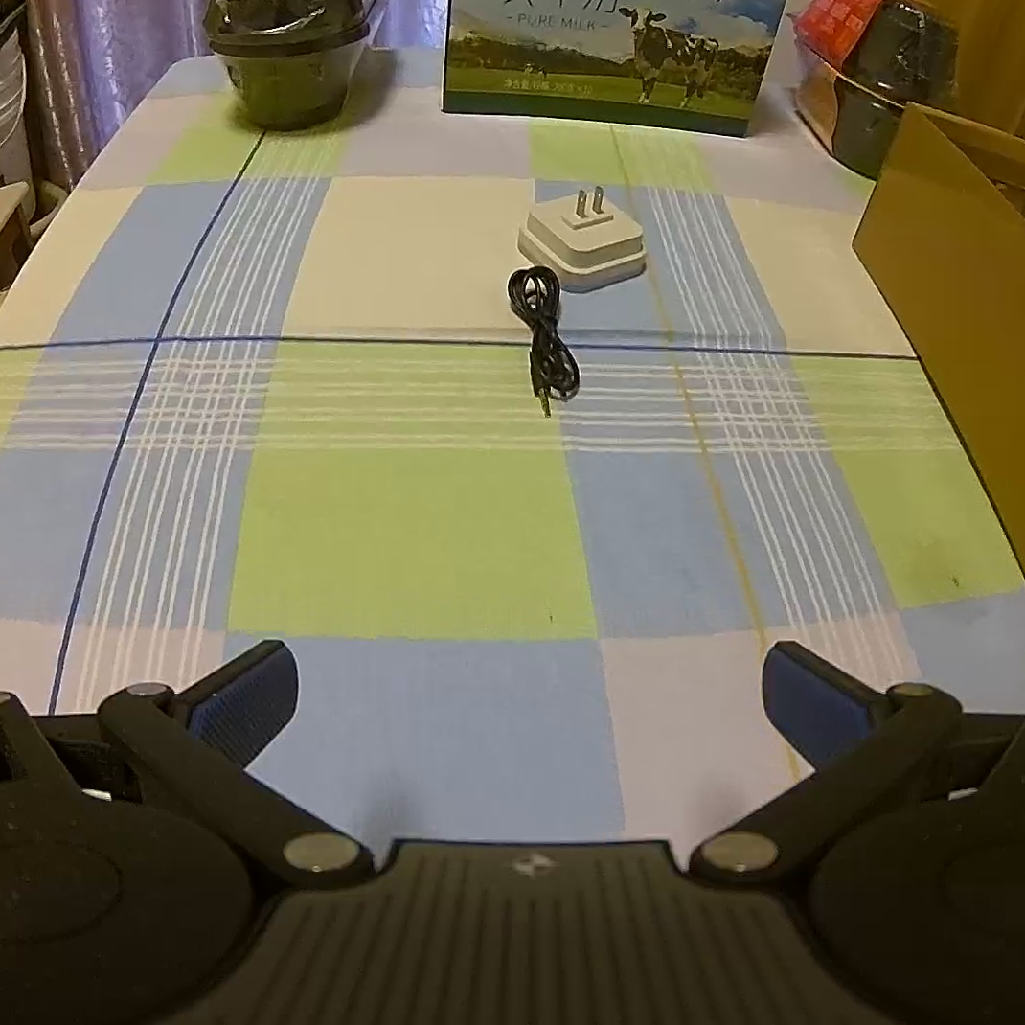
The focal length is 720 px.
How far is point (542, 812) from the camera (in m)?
0.228
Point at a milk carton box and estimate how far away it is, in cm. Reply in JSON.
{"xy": [613, 19], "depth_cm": 47.8}
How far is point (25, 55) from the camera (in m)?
1.017
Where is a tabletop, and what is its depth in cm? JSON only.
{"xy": [402, 527], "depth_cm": 29.7}
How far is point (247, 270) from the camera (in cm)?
39.0
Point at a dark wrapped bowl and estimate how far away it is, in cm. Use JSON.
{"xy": [287, 29], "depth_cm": 41.3}
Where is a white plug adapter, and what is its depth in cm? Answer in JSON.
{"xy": [581, 244], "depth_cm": 39.1}
